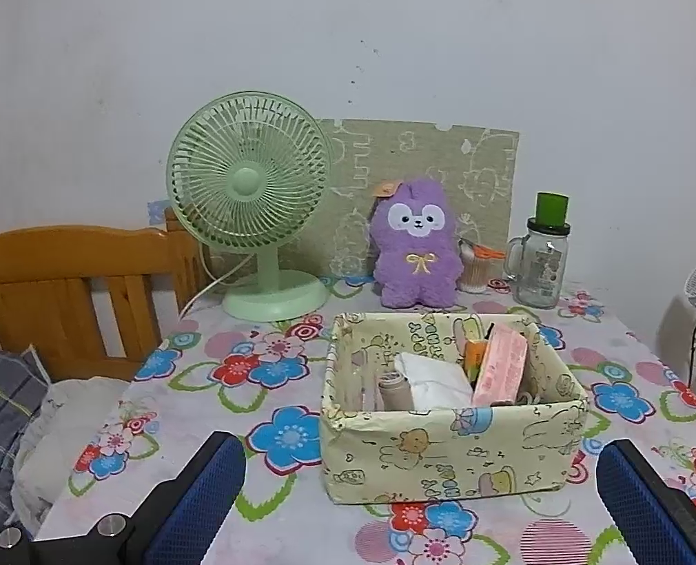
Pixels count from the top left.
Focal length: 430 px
- Give the range difference of the point at (599,283) relative to the point at (183,328). Give it in cm. Roughly is fine. Tell me briefly.
- Looks like 18cm.
- What's the camera depth reading for the point at (207,424) (cm)? Roughly is fine. Tell me briefly.
- Close to 40cm.
- Length of the straight line joining the point at (193,145) and the point at (599,283) (cm)? Roughly is fine. Tell me briefly.
- About 80cm apart.
- Which is at less depth: the point at (101,325) or the point at (375,7)? Answer in a sentence.
- The point at (375,7) sits closer.
- Is the point at (193,145) or the point at (207,288) the nearer one? Answer in a sentence.
- The point at (193,145) is nearer.
